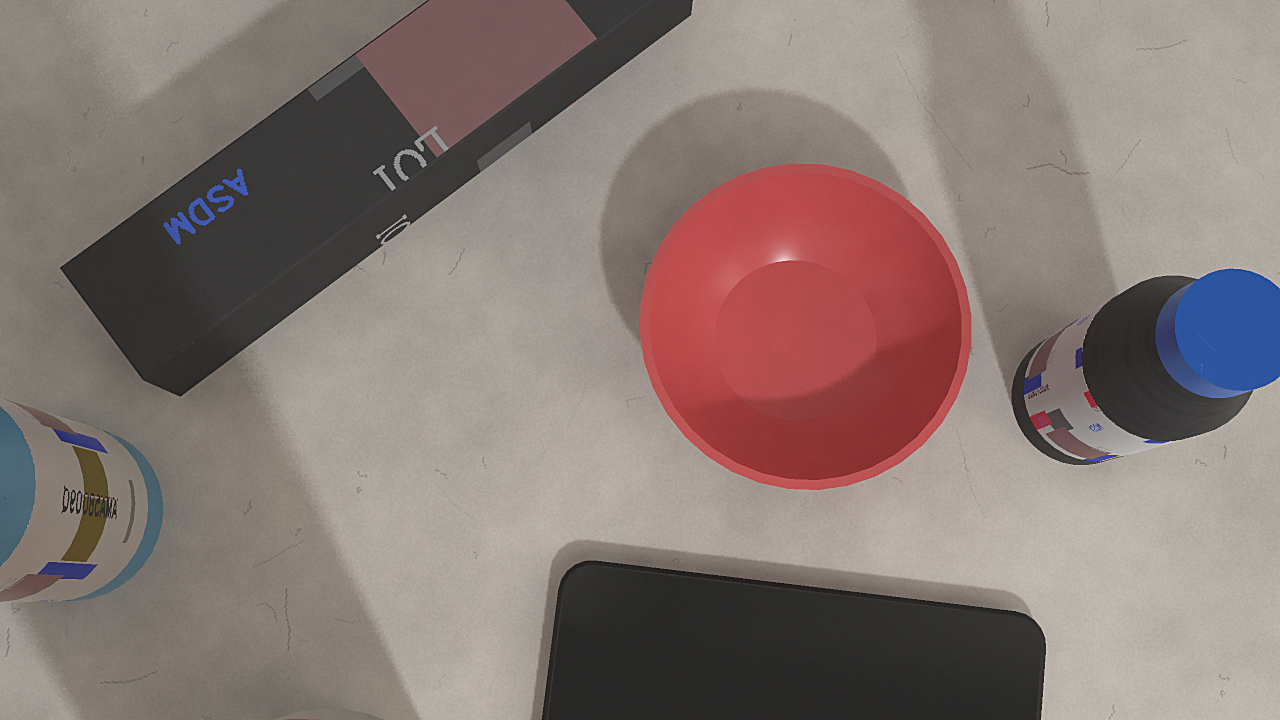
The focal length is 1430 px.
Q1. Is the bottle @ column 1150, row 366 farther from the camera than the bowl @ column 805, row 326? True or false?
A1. False

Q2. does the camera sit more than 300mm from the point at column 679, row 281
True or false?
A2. True

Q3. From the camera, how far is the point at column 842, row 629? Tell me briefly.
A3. Close to 446mm.

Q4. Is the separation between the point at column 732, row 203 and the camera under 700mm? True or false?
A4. True

